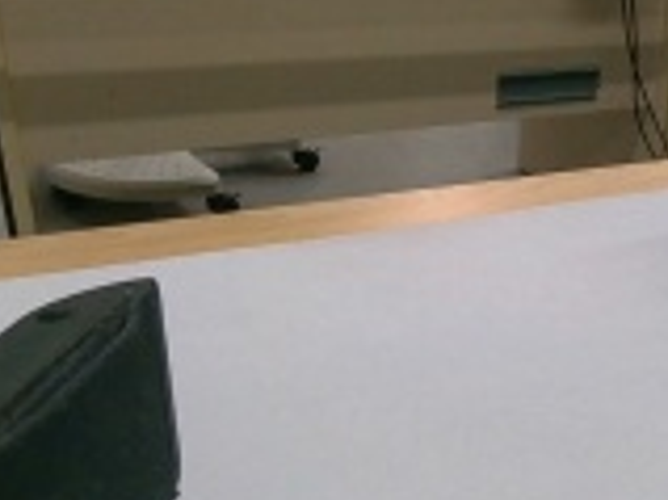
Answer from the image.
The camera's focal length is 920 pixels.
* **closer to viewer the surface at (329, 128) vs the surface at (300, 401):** surface at (300, 401)
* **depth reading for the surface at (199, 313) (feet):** 1.3
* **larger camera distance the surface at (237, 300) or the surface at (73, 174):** surface at (73, 174)
